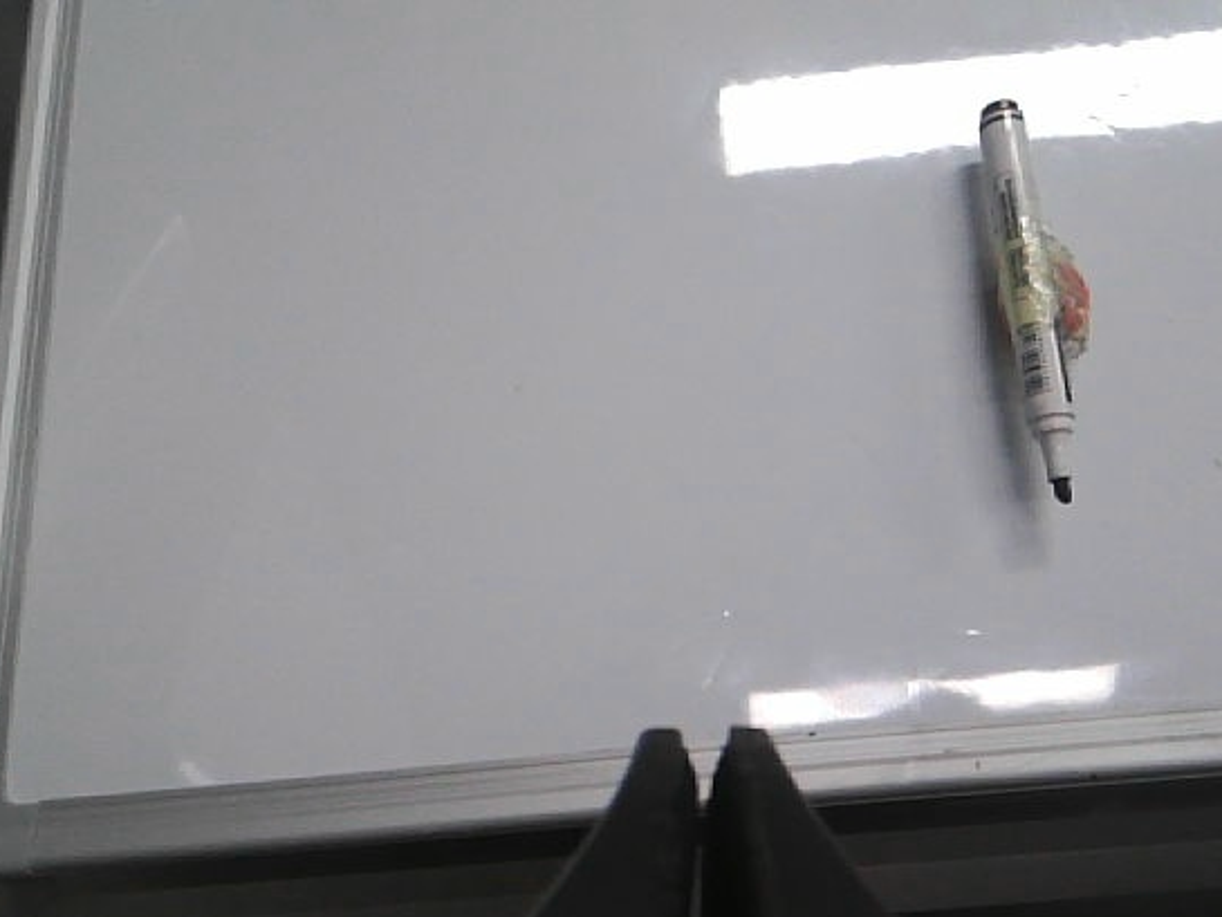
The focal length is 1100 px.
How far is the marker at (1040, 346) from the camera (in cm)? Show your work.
Real size ≈ 13.4 cm
Endpoints: (991, 104), (1071, 500)
Apparent size = √((1071 - 991)² + (500 - 104)²) = 404 px
Depth = focal length · real size / apparent size = 1100 · 13.4 / 404 = 36.5 cm
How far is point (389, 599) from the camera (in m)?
0.342
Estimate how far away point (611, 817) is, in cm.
9.2
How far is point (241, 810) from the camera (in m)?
0.324
